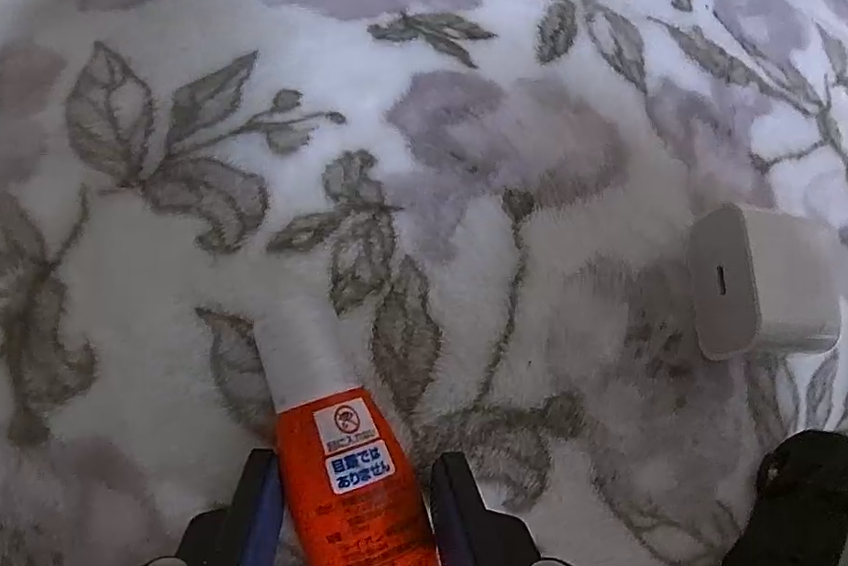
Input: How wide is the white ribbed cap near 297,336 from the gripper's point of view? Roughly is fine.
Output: about 2 cm
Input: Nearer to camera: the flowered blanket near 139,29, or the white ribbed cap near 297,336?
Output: the white ribbed cap
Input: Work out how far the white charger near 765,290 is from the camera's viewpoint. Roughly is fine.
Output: about 12 cm
